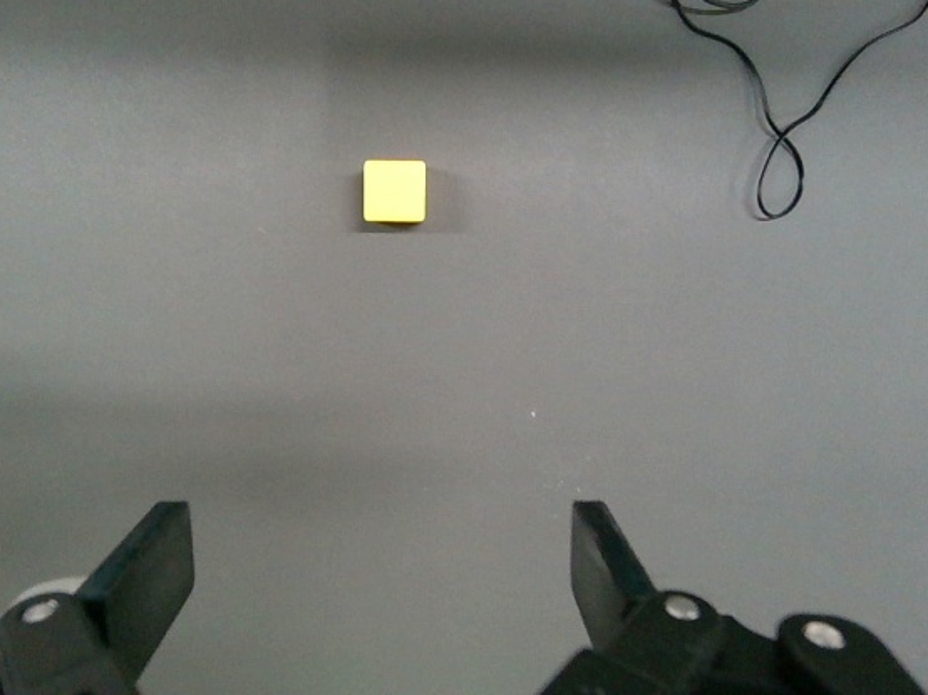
1. Hey, how wide's the yellow block?
A) 50 mm
B) 199 mm
C) 79 mm
D) 125 mm
A
2. Let me know the depth of the yellow block.
A) 863 mm
B) 538 mm
C) 336 mm
B
